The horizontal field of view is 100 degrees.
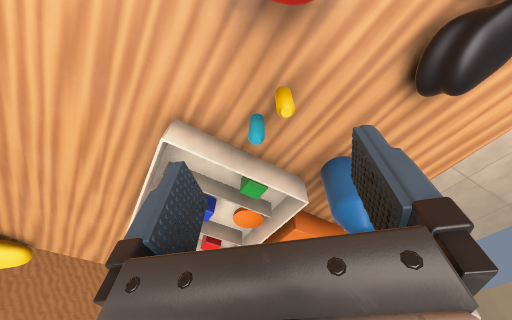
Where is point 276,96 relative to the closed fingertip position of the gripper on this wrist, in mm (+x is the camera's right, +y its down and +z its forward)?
(13, -72, 94)

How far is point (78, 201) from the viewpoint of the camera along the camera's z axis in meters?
0.37

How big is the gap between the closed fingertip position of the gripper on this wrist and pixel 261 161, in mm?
163

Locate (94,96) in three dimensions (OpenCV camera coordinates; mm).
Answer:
(-184, -72, 246)

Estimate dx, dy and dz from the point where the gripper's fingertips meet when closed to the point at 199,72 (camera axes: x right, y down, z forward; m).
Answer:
(-0.067, -0.097, 0.095)

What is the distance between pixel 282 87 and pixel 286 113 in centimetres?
4.1

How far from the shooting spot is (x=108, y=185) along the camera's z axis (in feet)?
1.12

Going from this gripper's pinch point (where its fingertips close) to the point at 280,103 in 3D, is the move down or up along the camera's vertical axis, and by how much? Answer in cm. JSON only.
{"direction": "up", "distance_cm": 6.0}

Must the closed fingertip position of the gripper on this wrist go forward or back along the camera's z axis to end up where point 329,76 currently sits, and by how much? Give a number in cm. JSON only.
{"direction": "forward", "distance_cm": 9.5}

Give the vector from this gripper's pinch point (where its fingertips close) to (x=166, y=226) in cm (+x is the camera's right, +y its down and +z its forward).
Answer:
(-5.0, 2.5, -3.1)

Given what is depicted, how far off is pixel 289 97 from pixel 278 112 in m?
0.02

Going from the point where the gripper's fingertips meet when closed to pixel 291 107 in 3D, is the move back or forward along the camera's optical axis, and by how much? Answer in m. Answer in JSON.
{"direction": "forward", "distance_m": 0.073}

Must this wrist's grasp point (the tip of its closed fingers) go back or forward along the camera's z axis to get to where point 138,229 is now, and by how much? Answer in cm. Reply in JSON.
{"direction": "back", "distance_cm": 3.8}

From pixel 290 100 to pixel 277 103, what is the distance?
0.01 metres

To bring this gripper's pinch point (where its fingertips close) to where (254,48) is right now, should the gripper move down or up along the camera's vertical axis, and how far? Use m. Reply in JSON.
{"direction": "up", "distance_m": 0.114}

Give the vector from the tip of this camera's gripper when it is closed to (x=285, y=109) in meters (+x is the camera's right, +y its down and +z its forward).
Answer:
(0.020, -0.053, 0.072)

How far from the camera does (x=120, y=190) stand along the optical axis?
34.8 centimetres

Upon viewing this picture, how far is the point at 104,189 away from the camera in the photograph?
1.139ft

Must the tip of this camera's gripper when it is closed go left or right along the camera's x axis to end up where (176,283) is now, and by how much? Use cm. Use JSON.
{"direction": "left", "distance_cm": 3.2}

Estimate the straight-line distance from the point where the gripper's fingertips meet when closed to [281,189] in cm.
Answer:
14.9
